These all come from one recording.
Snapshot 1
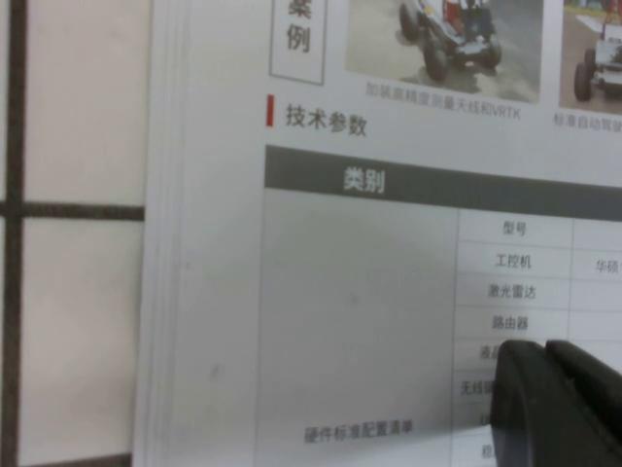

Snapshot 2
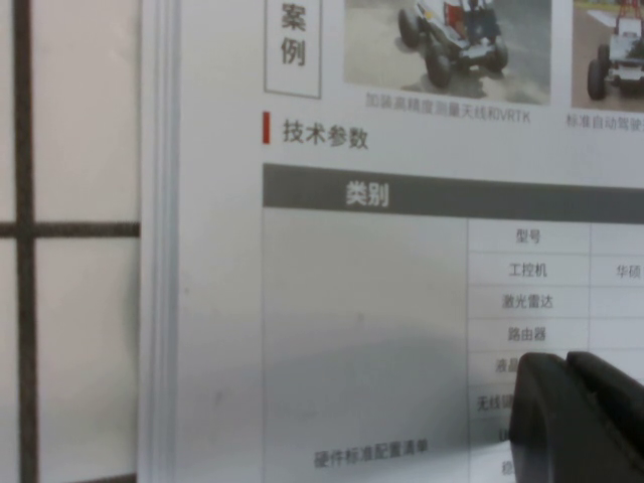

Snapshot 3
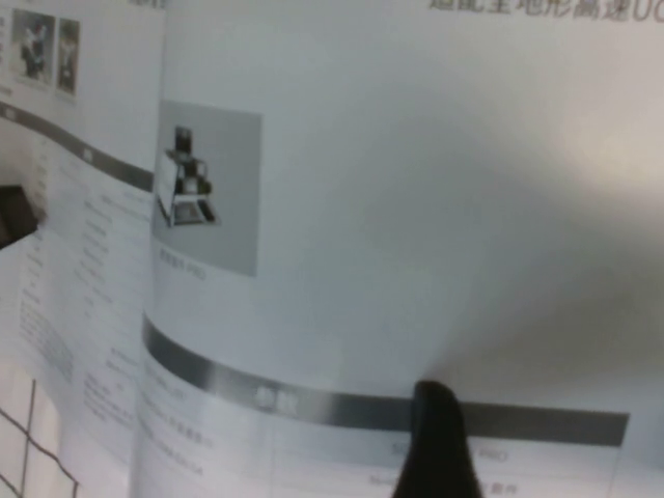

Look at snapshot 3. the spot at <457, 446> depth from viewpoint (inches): 3.6
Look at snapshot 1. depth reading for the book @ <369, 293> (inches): 4.8
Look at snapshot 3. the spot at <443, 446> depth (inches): 3.6
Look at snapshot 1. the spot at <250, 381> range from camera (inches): 4.4
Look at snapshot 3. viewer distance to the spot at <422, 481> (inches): 3.3
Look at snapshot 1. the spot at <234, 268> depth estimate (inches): 4.4
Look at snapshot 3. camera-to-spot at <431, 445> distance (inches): 3.6
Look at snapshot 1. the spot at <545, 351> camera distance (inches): 4.2
